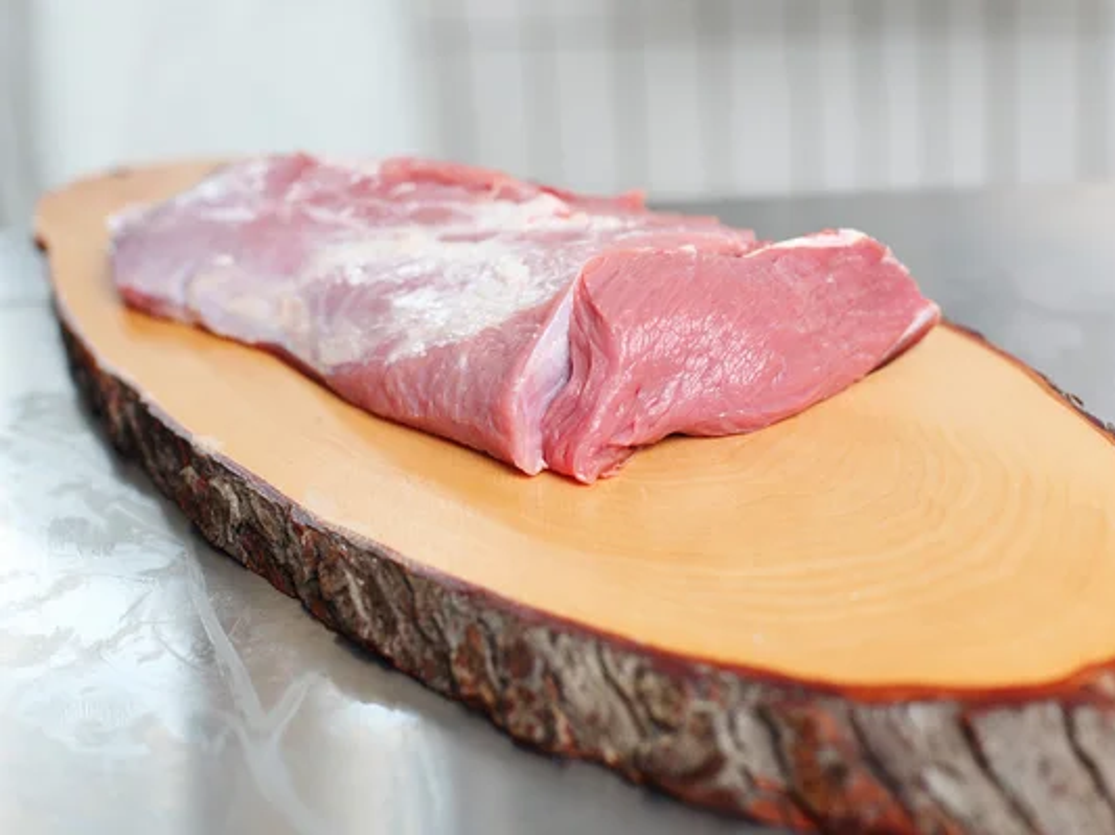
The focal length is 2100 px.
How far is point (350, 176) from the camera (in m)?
0.719
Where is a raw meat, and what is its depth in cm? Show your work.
Pixel: (519, 306)
Endpoints: (118, 250), (908, 344)
Size in pixels = √((908 − 118)² + (344 − 250)²) = 796 px
Real size ≈ 23.0 cm
Depth = focal length × real size ÷ size in pixels = 2100 × 23.0 ÷ 796 = 60.7 cm
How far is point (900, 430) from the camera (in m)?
0.573
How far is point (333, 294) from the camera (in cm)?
64.3
